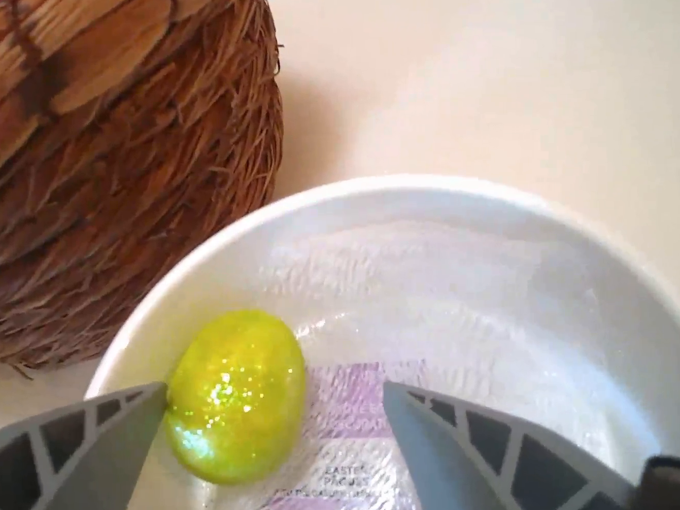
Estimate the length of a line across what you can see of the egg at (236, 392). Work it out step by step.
Physical size ~ 4.5 cm
Endpoints: (225, 485), (247, 309)
Apparent size = sqrt((247 - 225)**2 + (485 - 309)**2) = 177 px
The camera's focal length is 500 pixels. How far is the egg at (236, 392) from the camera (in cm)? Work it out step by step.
Distance = focal length * physical size / apparent size = 500 * 4.5 / 177 = 12.7 cm
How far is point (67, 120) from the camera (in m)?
0.119
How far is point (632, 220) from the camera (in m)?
0.159
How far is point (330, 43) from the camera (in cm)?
28.0
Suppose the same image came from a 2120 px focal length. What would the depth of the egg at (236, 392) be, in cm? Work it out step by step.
Distance = focal length * physical size / apparent size = 2120 * 4.5 / 177 = 53.9 cm
